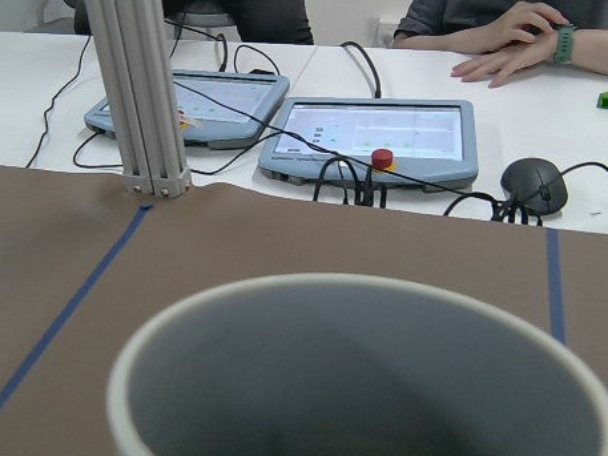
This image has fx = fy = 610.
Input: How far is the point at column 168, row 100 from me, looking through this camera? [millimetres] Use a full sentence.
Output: The point at column 168, row 100 is at a depth of 594 millimetres.
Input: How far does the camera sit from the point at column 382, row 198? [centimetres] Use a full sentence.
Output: The point at column 382, row 198 lies at roughly 71.7 centimetres from the camera.
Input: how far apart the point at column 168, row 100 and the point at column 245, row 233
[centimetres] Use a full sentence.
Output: The Euclidean distance from the point at column 168, row 100 to the point at column 245, row 233 measures 15.0 centimetres.
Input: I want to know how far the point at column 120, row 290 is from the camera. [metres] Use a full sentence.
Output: The point at column 120, row 290 lies at roughly 0.547 metres from the camera.
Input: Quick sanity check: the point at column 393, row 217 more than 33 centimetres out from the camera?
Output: yes
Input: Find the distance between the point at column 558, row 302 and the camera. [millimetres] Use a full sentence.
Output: In camera coordinates, the point at column 558, row 302 has a depth of 517 millimetres.
